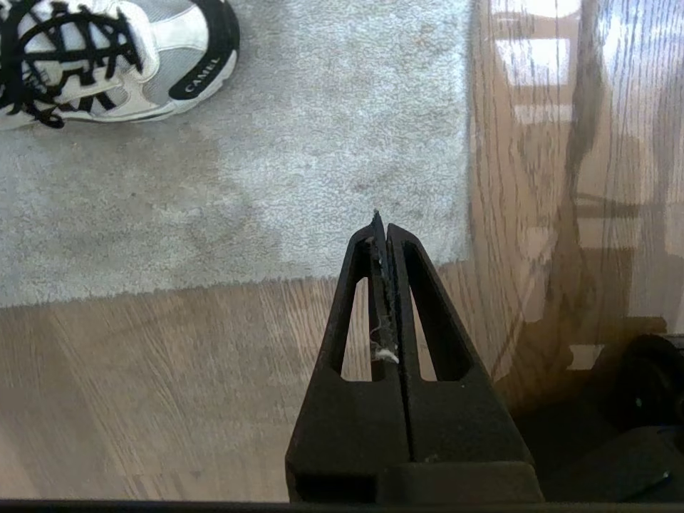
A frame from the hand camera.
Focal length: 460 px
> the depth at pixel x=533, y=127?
17.6 inches
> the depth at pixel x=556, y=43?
16.4 inches
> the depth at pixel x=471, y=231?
19.3 inches
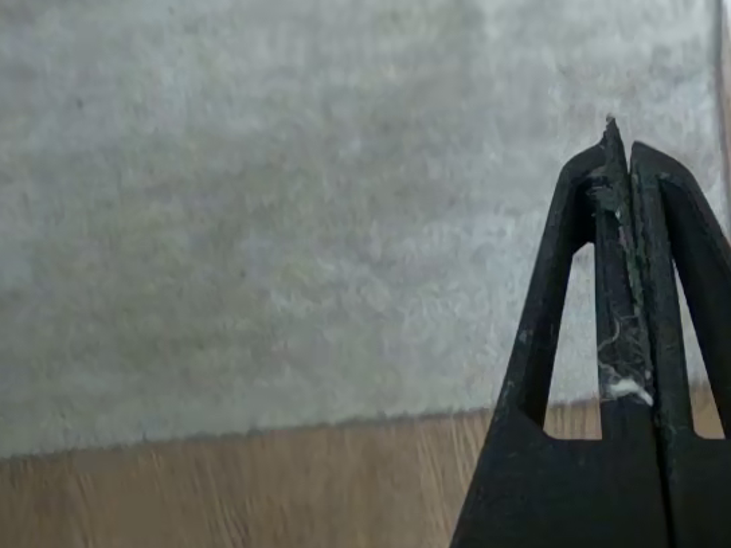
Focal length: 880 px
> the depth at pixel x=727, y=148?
22.1 inches
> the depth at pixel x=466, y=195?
23.2 inches
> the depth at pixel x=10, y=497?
27.8 inches
